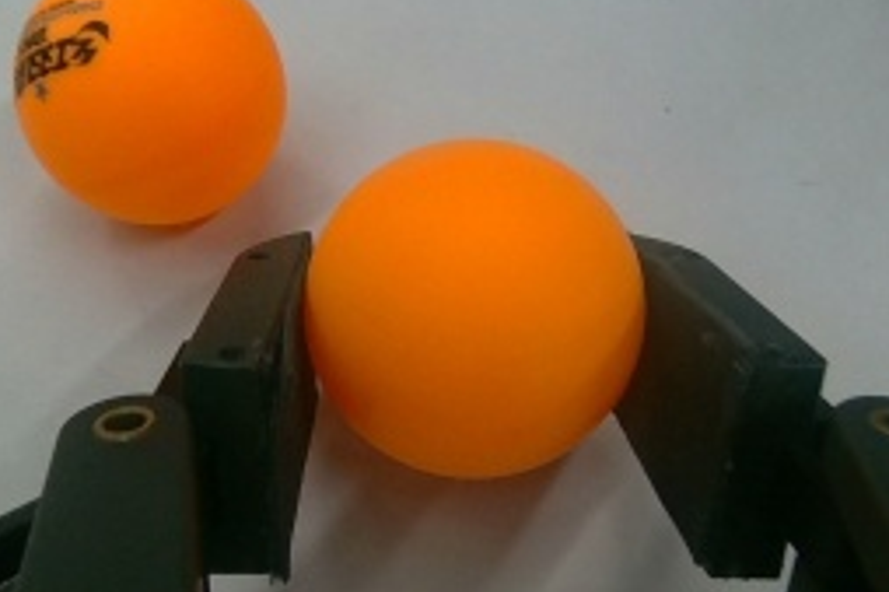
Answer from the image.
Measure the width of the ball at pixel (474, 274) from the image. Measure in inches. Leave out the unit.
1.4
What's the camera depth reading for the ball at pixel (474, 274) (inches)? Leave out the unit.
2.8
